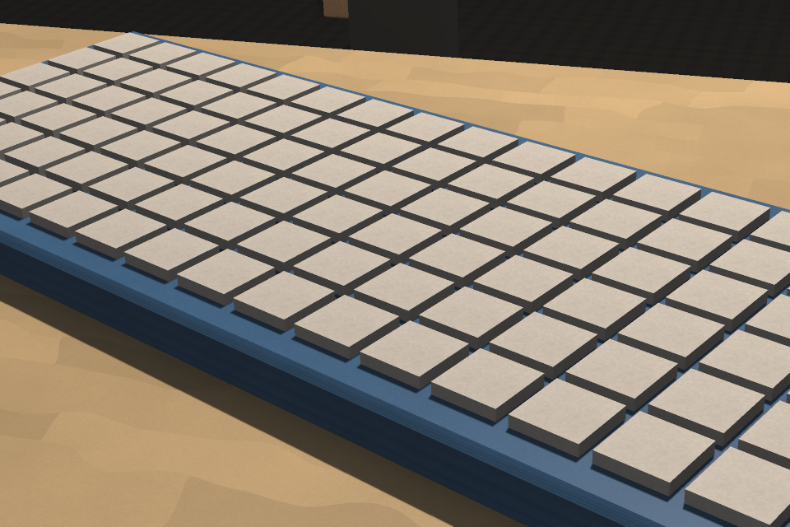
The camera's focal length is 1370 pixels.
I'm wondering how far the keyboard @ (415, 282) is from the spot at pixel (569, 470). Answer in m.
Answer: 0.074 meters.
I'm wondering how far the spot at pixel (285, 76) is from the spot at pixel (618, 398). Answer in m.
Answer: 0.203 meters.
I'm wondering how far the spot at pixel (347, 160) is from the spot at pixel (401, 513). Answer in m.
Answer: 0.133 meters.
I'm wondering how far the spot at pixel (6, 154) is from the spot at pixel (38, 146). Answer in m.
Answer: 0.009 meters.
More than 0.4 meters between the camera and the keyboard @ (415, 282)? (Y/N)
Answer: N.
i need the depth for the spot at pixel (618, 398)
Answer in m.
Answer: 0.266 meters.
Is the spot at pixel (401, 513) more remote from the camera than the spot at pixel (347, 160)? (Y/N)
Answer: N.
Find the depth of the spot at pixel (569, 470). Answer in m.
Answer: 0.249 meters.
